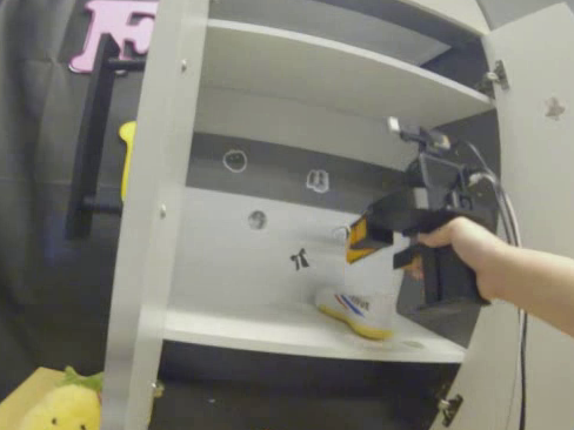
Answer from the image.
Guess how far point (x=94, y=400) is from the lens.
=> 16.0 inches
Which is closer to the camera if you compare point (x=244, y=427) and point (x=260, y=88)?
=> point (x=244, y=427)
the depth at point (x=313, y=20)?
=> 27.2 inches
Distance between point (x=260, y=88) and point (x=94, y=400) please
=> 26.3 inches
